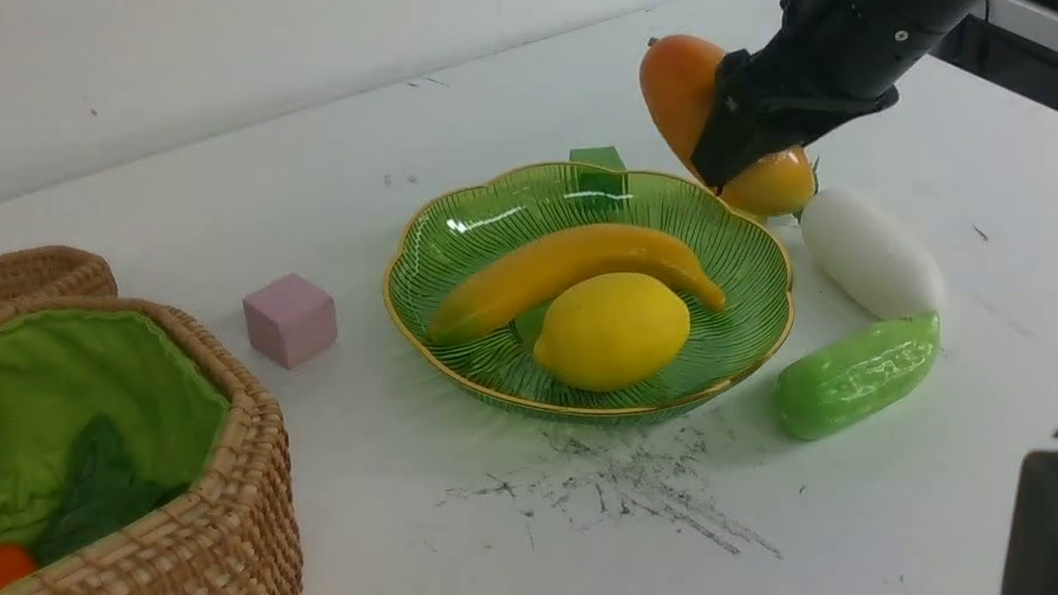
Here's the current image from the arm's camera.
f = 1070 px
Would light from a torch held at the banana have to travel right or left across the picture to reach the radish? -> right
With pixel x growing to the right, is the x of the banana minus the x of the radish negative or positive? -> negative
